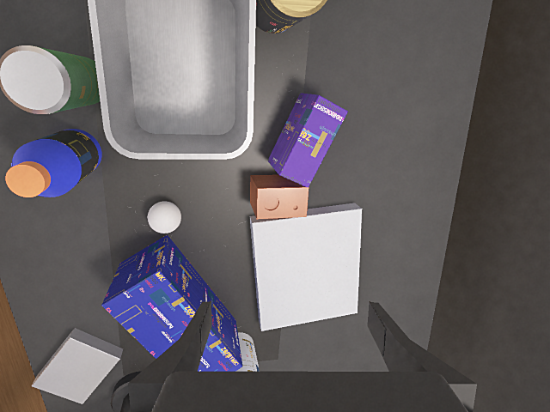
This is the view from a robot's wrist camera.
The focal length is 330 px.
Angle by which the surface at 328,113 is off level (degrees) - 0°
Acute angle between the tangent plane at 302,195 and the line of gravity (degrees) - 90°
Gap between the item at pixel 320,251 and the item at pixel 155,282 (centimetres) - 3.7cm
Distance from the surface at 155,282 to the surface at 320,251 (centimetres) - 24.1cm
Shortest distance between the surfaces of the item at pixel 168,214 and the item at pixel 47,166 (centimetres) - 8.1cm
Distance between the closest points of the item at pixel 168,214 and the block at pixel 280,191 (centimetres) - 9.7cm
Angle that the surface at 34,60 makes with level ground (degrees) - 0°
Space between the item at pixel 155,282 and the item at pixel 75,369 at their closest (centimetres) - 9.0cm
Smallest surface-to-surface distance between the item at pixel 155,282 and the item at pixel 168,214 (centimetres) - 1.4cm
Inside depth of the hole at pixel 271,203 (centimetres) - 0.4cm
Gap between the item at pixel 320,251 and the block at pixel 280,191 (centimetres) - 1.5cm
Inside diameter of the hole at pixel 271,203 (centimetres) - 2.1cm
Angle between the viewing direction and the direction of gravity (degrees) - 24°
